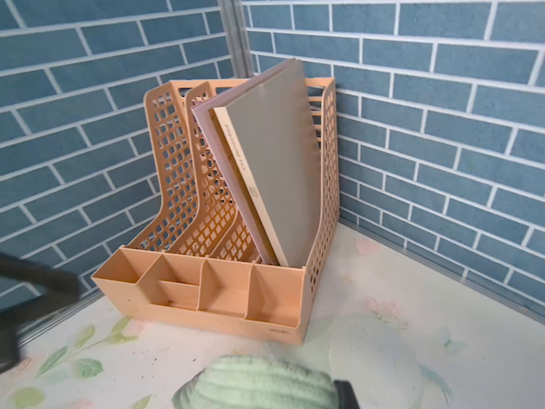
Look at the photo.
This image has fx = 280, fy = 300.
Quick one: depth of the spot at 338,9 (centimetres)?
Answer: 46.4 centimetres
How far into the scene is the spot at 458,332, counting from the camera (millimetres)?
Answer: 382 millimetres
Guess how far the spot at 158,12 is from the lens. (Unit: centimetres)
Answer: 57.9 centimetres
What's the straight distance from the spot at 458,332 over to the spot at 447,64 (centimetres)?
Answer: 36.4 centimetres
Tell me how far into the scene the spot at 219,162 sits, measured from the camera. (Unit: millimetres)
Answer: 364 millimetres
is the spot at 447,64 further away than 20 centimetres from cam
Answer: yes
